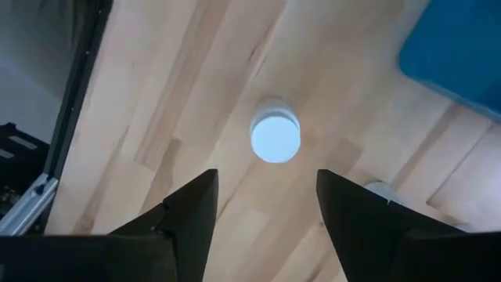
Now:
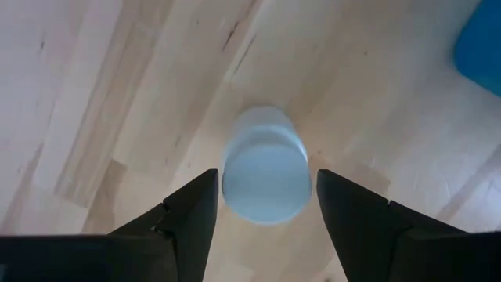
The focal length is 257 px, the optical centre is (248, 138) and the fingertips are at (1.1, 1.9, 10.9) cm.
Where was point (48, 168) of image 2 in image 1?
[131, 143]
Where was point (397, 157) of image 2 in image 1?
[366, 132]
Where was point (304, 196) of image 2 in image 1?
[297, 145]
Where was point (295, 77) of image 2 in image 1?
[294, 78]
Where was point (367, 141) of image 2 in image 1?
[344, 121]
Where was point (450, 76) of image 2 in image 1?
[398, 76]
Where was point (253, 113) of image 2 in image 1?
[266, 103]
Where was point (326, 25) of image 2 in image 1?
[314, 44]
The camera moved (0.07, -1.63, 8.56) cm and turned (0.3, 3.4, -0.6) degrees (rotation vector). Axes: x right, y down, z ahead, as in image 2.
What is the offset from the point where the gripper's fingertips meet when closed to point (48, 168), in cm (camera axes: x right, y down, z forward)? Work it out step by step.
Match in image 1: (131, 143)
Lens distortion: small
Corrected for the turn = (131, 143) rotated by (-0.3, -3.4, 0.6) degrees = (112, 143)
Disparity in x = 112 - 48 = 64 px
Pixels from centre = 112 - 248 = -136 px
Depth = (focal length * move right - pixels from centre * move ahead) / disparity = (257 * 0.07 - (-136) * 8.56) / 64 = (17.99 - (-1164.16)) / 64 = 1182.15 / 64 = 18.5 cm
Right of the camera: about -14.6 cm
Down from the camera: about 2.1 cm
From the fingertips = (right, down, depth) - fingertips = (-14.6, 2.1, 18.5) - (1.1, 1.9, 10.9) = (-15.7, 0.2, 7.6) cm
Is that point where the fingertips would close? no
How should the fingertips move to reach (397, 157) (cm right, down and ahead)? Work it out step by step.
Match in image 1: (366, 132)
Lens distortion: small
Corrected for the turn = (366, 132) rotated by (-0.3, -3.4, 0.6) degrees = (348, 135)
Disparity in x = 348 - 397 = -49 px
Pixels from centre = 348 - 248 = 100 px
Depth = (focal length * move right - pixels from centre * move ahead) / disparity = (257 * 0.07 - 100 * 8.56) / (-49) = (17.99 - 856) / (-49) = -838.01 / (-49) = 17.1 cm
Right of the camera = (x - centre x) * depth / focal length = (397 - 248) * 17.1 / 257 = 9.9 cm
Down from the camera = (y - centre y) * depth / focal length = (157 - 138) * 17.1 / 257 = 1.3 cm
From the fingertips = (right, down, depth) - fingertips = (9.9, 1.3, 17.1) - (1.1, 1.9, 10.9) = (8.8, -0.6, 6.2) cm
Is that point where the fingertips would close? no
